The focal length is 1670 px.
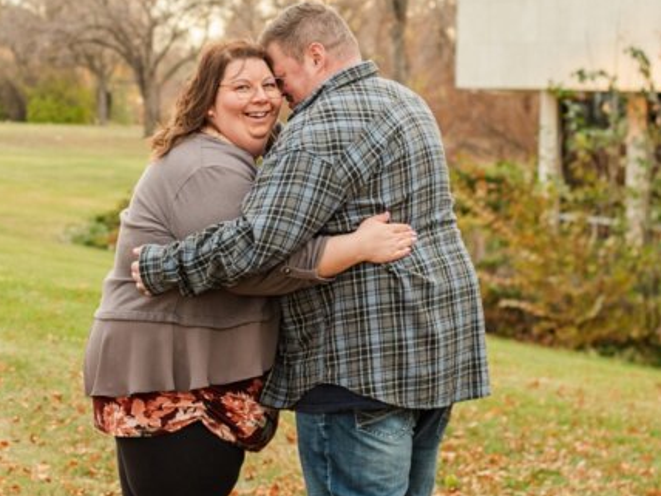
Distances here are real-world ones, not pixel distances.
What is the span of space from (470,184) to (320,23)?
13.3 metres

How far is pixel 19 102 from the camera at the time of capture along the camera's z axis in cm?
4274

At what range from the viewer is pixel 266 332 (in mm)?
5053

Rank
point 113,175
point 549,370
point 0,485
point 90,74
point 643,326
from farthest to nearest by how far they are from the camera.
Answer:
point 90,74 → point 113,175 → point 643,326 → point 549,370 → point 0,485

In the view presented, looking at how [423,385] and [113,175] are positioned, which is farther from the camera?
[113,175]

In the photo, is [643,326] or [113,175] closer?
[643,326]

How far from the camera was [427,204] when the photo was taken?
16.6 feet

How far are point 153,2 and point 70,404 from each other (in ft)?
92.2

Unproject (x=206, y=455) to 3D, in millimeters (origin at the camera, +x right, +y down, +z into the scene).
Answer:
(-376, 625, 5037)

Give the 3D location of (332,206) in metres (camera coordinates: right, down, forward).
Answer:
(0.01, -0.12, 4.87)

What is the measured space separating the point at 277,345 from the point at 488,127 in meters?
22.2

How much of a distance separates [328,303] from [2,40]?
38.9 m

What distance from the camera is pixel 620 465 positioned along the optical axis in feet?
31.7

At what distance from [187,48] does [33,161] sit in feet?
20.8

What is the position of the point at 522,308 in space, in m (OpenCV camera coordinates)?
(1.98, 0.62, 17.31)

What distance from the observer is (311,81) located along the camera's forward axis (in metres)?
5.04

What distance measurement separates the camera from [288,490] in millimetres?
8539

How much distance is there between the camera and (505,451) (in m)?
9.71

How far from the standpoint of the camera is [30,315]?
44.9 ft

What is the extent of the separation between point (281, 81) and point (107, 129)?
34684mm

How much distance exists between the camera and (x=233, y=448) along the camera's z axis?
5095 millimetres

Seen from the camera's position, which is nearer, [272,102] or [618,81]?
[272,102]

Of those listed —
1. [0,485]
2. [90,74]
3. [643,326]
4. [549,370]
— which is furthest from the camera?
[90,74]
